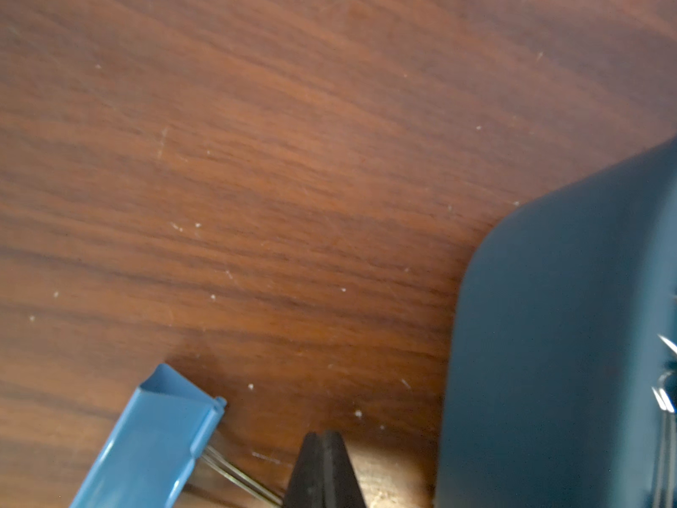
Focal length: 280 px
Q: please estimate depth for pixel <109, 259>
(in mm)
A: Approximately 87 mm.
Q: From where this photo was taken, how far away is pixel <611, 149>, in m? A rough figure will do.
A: Maybe 0.12 m.
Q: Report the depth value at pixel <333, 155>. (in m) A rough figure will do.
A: Looks like 0.10 m.
